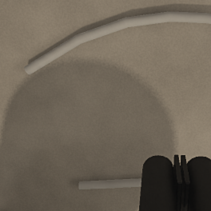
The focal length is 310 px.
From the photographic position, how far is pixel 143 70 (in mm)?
161

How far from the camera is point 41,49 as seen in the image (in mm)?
168

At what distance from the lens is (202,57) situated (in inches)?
6.00

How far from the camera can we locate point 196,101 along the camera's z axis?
160 mm

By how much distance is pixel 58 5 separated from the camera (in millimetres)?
159

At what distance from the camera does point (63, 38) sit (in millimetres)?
164
